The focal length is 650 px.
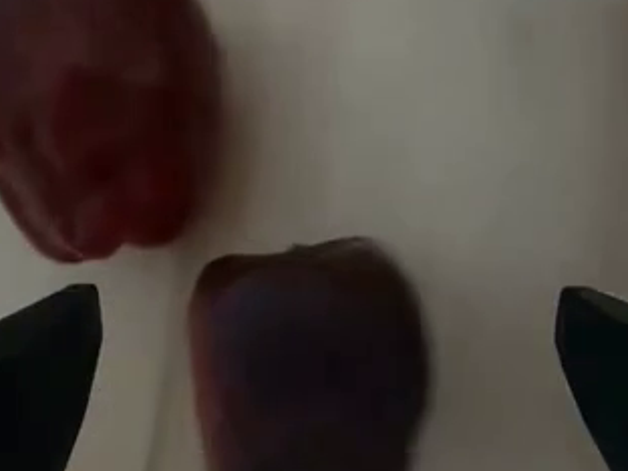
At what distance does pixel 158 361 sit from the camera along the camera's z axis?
219 millimetres

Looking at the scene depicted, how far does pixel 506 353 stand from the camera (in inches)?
8.02

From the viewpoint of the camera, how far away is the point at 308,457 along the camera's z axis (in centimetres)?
15.6

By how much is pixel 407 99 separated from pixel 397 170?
2.4 centimetres

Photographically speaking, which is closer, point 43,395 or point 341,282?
point 43,395

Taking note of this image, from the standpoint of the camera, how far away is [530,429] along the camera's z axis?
0.200m

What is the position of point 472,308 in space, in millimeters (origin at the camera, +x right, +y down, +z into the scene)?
(49, 23, 207)

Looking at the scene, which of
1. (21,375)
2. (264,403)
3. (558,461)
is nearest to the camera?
(21,375)

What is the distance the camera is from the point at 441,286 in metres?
0.209

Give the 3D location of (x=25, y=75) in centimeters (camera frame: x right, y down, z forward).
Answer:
(-7.3, -4.0, 15.9)

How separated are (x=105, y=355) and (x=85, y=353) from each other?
130 millimetres

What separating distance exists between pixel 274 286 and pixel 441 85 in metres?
0.097

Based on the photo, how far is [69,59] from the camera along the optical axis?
15.9cm

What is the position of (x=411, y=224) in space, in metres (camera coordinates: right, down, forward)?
(0.031, -0.004, 0.212)

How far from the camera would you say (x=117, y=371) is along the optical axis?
22.1cm

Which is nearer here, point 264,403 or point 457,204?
point 264,403

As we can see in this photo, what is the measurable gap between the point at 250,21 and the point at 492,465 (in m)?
0.166

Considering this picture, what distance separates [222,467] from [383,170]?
0.345 ft

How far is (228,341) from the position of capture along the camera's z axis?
16.0cm

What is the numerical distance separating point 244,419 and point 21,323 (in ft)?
0.261

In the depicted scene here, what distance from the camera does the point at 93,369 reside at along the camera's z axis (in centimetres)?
10.4

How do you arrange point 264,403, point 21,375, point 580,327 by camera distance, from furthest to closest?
point 264,403, point 580,327, point 21,375

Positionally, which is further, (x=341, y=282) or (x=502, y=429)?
(x=502, y=429)
